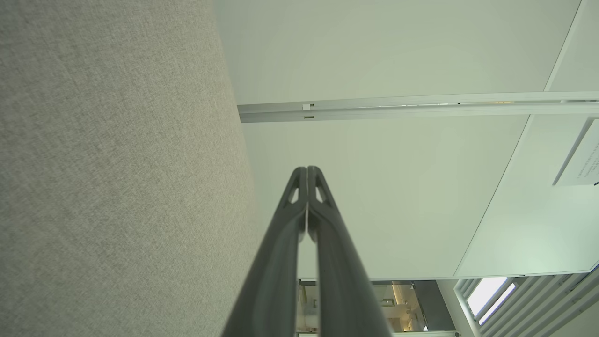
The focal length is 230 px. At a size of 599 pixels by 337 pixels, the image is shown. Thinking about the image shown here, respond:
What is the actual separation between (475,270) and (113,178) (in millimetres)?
1564

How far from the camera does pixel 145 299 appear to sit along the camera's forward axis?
184 millimetres

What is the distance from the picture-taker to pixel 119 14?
163 mm

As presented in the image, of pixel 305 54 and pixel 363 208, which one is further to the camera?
pixel 363 208

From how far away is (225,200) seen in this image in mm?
336

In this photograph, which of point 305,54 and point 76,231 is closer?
point 76,231

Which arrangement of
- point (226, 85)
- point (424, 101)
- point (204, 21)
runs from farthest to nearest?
point (424, 101) > point (226, 85) > point (204, 21)

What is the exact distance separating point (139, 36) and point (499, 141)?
3.380 ft

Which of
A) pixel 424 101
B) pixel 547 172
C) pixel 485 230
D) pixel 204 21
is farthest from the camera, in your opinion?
pixel 485 230

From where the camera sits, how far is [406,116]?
2.440ft

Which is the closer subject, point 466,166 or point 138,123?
point 138,123

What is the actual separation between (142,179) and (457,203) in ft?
3.618

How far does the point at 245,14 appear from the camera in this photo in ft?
2.010

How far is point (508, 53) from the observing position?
2.069 ft

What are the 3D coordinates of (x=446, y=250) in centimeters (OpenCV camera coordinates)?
(71.2, 43.9, 109.0)

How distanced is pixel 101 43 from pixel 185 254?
201mm

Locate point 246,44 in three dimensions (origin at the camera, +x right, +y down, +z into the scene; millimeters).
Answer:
(-154, -335, 652)

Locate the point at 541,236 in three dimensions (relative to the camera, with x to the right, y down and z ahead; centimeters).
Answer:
(112.2, 35.5, 100.0)

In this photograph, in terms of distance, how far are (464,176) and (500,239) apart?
46.9 centimetres

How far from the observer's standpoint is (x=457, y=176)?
0.870 metres

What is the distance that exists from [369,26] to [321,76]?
0.183 meters

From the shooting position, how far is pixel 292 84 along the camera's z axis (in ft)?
2.321

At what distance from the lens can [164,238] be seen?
20.7 cm
